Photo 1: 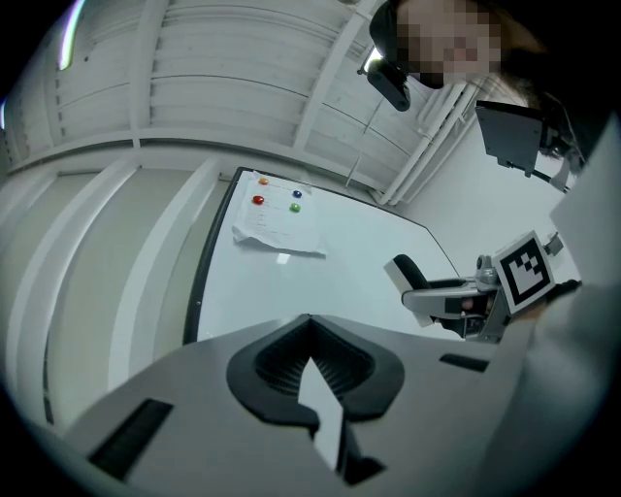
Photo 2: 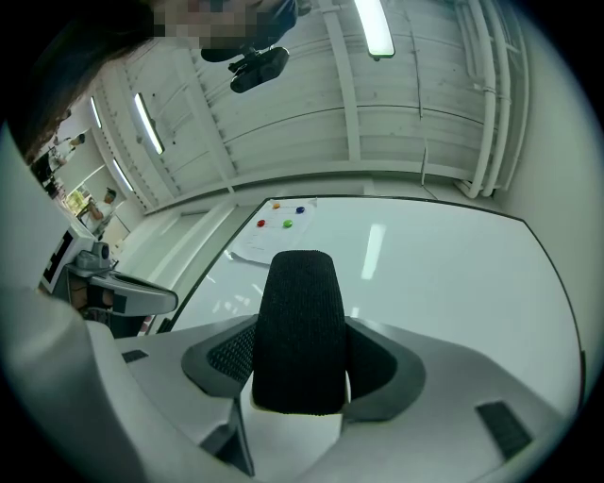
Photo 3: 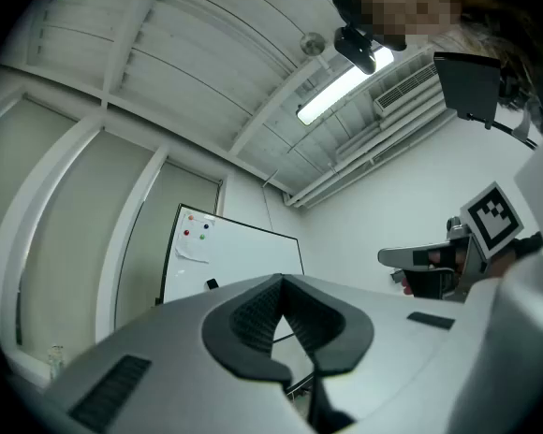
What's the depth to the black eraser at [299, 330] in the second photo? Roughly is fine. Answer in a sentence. In camera coordinates, the black eraser at [299, 330] in the second photo has a depth of 79 millimeters.
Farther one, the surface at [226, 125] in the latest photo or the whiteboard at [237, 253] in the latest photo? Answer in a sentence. For the surface at [226, 125] in the latest photo versus the whiteboard at [237, 253] in the latest photo, the deeper object is the surface at [226, 125] in the latest photo.
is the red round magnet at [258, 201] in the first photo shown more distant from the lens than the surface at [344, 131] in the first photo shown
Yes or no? No.
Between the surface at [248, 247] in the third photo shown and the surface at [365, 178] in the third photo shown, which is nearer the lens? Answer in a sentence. From the camera's viewpoint, the closer of the surface at [365, 178] in the third photo shown and the surface at [248, 247] in the third photo shown is the surface at [248, 247] in the third photo shown.
